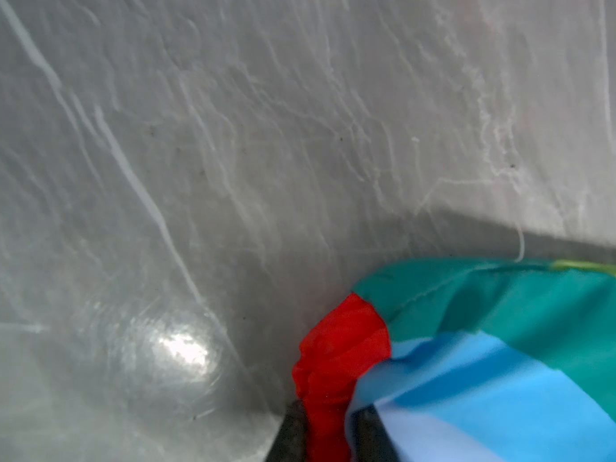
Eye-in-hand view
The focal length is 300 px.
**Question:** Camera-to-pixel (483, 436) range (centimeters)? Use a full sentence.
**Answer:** Pixel (483, 436) is at a depth of 9.7 centimeters.

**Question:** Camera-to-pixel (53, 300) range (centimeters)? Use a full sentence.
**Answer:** Pixel (53, 300) is at a depth of 9.3 centimeters.

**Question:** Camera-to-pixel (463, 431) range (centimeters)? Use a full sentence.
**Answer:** Pixel (463, 431) is at a depth of 9.6 centimeters.

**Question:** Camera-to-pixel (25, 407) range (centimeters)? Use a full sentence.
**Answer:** Pixel (25, 407) is at a depth of 9.5 centimeters.

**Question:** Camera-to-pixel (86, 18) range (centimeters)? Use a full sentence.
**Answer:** Pixel (86, 18) is at a depth of 8.8 centimeters.

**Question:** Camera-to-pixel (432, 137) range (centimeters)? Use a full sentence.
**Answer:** Pixel (432, 137) is at a depth of 9.4 centimeters.

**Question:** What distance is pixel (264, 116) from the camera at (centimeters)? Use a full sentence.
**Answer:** The z-distance from the camera to pixel (264, 116) is 9.2 centimeters.

